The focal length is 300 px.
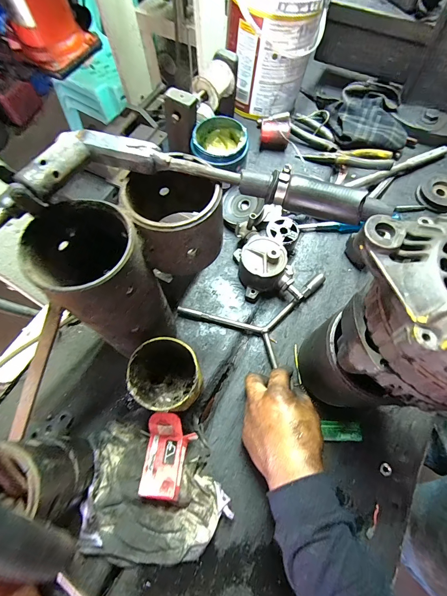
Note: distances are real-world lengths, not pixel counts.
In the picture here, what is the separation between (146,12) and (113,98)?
334mm

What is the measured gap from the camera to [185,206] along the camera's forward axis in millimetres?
333

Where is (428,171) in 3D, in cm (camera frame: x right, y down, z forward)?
(39.2, -24.2, 56.5)

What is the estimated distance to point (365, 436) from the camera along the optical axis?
1.310 feet

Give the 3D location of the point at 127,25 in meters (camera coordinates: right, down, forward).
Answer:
(-0.266, -0.752, 0.814)

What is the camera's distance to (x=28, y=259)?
23.2 centimetres

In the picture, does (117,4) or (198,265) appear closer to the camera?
(198,265)

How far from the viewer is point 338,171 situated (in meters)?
0.577

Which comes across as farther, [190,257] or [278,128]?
[278,128]

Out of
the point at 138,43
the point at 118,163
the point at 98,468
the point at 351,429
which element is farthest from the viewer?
the point at 138,43

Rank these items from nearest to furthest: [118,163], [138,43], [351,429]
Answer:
[118,163], [351,429], [138,43]

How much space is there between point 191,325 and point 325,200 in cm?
26.9

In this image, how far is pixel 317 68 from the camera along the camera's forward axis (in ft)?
2.232

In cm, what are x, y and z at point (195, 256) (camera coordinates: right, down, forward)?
(-2.7, -4.0, 28.3)

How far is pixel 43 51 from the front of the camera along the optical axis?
513 mm

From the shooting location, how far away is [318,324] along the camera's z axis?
0.455 metres

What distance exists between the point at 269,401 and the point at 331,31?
69.1 centimetres

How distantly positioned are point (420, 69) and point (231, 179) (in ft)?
1.867

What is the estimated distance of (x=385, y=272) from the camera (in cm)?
20.1

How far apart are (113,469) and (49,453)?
0.127m

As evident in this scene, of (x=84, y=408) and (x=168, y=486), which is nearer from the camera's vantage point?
(x=168, y=486)

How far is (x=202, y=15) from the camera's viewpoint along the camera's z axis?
0.632 meters

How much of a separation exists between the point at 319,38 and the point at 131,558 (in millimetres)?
862
